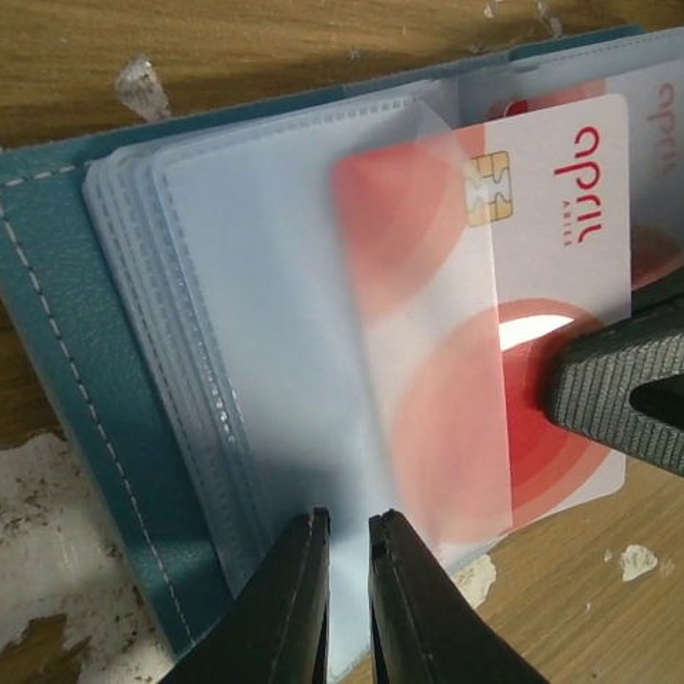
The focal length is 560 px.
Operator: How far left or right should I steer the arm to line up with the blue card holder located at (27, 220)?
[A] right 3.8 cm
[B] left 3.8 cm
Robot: [B]
